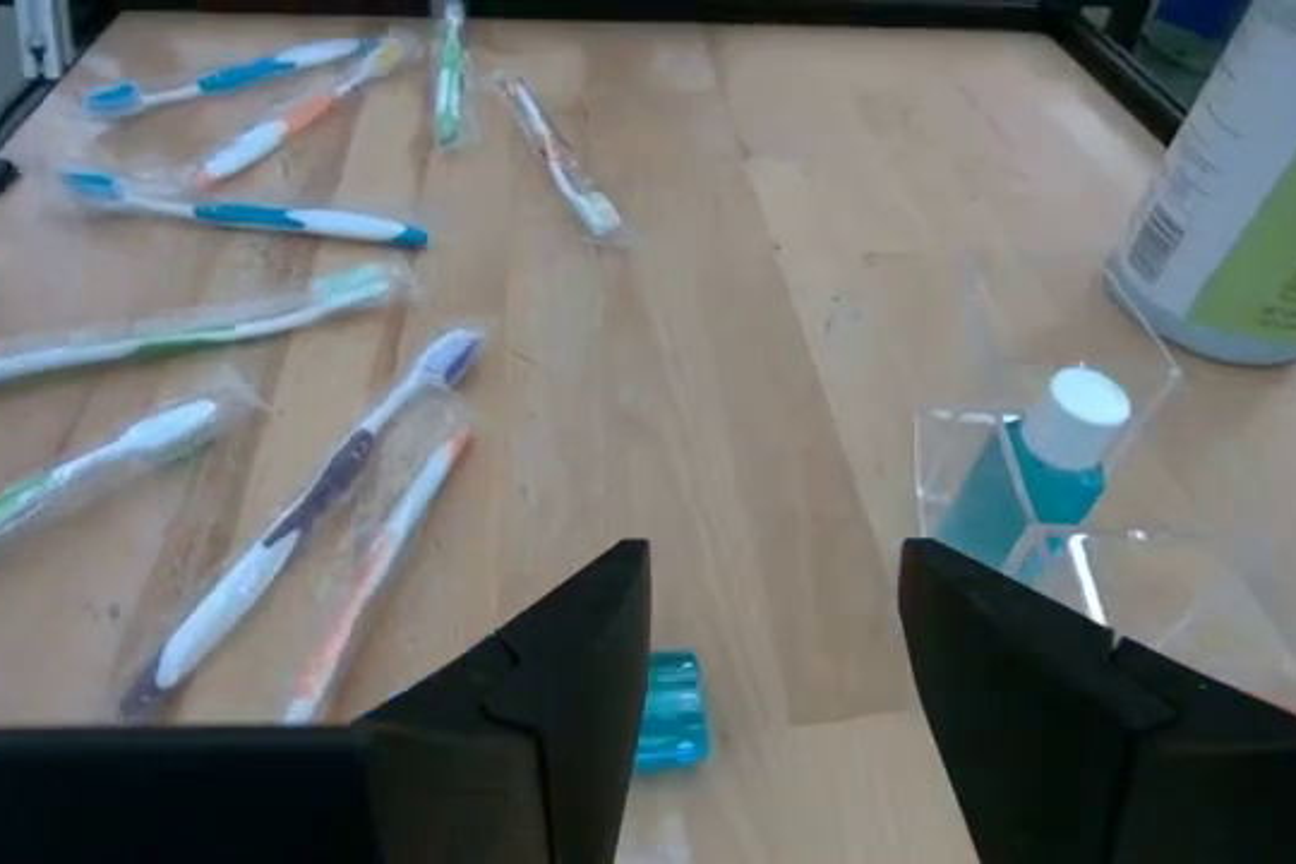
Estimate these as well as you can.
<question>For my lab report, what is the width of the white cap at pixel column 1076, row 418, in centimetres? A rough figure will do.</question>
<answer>About 2 cm, judging by the image.</answer>
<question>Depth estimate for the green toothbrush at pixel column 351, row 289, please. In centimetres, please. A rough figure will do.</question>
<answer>I'd say 35 cm.</answer>
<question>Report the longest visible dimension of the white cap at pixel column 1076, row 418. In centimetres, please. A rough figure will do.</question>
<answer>3 cm.</answer>
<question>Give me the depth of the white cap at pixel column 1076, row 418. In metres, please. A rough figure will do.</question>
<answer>Around 0.21 m.</answer>
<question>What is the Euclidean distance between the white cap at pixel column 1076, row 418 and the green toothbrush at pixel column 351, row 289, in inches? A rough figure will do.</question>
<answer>Roughly 12 in in a straight line.</answer>
